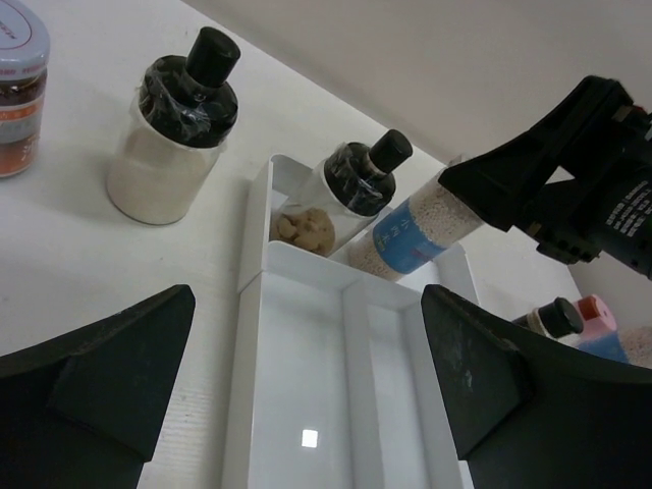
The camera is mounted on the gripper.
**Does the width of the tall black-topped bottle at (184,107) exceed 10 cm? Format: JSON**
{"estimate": false}

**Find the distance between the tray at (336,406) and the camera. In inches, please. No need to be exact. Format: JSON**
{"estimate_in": 12}

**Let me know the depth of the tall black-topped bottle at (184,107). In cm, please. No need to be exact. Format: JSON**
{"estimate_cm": 23}

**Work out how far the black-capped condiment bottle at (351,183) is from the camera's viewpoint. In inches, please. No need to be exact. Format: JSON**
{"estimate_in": 12}

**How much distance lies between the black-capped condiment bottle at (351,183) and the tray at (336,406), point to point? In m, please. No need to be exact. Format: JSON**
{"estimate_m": 0.17}

